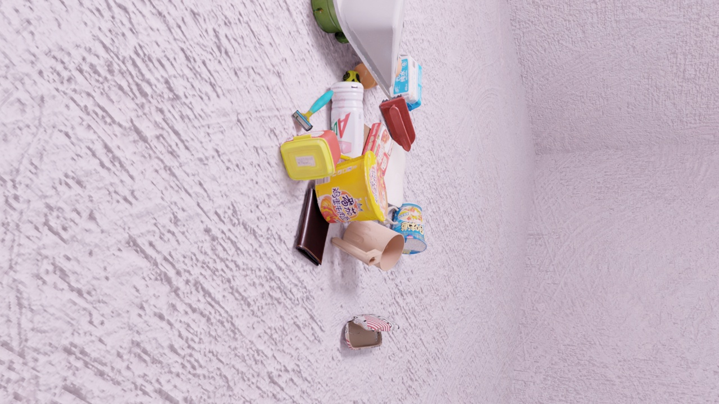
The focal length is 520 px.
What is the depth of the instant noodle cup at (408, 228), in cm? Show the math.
Endpoints: (404, 203), (411, 254)
Physical size ≈ 13.2 cm
Size in the image = √((411 − 404)² + (254 − 203)²) = 51 px
Distance from the camera = focal length × physical size ÷ size in the image = 520 × 13.2 ÷ 51 = 134.6 cm
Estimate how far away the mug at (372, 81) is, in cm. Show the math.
Endpoints: (358, 78), (400, 59)
Physical size ≈ 10.6 cm
Size in the image = √((400 − 358)² + (78 − 59)²) = 46 px
Distance from the camera = focal length × physical size ÷ size in the image = 520 × 10.6 ÷ 46 = 119.8 cm
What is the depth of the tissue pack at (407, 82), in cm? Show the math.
Endpoints: (410, 55), (409, 109)
Physical size ≈ 14.3 cm
Size in the image = √((410 − 409)² + (109 − 55)²) = 54 px
Distance from the camera = focal length × physical size ÷ size in the image = 520 × 14.3 ÷ 54 = 137.7 cm
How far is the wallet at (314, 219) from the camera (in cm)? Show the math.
Endpoints: (313, 183), (299, 252)
Physical size ≈ 13.4 cm
Size in the image = √((313 − 299)² + (252 − 183)²) = 70 px
Distance from the camera = focal length × physical size ÷ size in the image = 520 × 13.4 ÷ 70 = 99.5 cm
